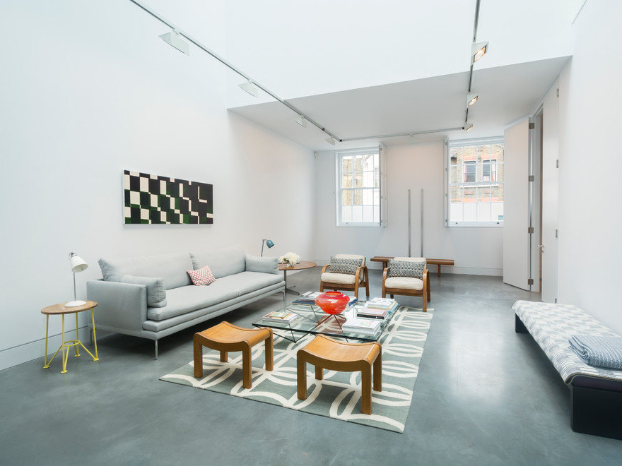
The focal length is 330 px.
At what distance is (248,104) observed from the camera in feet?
19.0

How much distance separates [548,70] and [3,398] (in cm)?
666

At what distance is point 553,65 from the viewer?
4.12 meters

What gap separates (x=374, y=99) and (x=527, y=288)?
443cm

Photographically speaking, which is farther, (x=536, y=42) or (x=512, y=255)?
(x=512, y=255)

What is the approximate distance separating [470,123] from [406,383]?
5832 mm

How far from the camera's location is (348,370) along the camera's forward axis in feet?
7.43

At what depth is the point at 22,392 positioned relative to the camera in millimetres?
2707

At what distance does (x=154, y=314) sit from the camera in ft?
10.9

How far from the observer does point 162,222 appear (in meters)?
4.76

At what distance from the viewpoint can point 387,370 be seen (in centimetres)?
293

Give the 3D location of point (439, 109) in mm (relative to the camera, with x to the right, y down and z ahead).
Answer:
(2312, -2217, 5850)

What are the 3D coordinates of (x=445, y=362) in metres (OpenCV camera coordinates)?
(1.26, 1.21, 3.04)

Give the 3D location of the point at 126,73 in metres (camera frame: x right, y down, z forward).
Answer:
(-2.29, -2.00, 4.24)

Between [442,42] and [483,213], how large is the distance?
4.85 m

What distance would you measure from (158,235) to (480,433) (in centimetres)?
435

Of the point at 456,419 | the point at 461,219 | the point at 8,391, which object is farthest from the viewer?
the point at 461,219

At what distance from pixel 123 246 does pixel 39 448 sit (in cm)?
256

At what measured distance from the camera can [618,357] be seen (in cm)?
202

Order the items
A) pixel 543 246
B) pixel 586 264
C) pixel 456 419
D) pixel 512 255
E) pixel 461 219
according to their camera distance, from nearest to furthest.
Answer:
pixel 456 419, pixel 586 264, pixel 543 246, pixel 512 255, pixel 461 219

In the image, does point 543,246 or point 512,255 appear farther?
point 512,255

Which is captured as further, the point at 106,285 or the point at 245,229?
the point at 245,229

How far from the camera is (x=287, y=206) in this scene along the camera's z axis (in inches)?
319
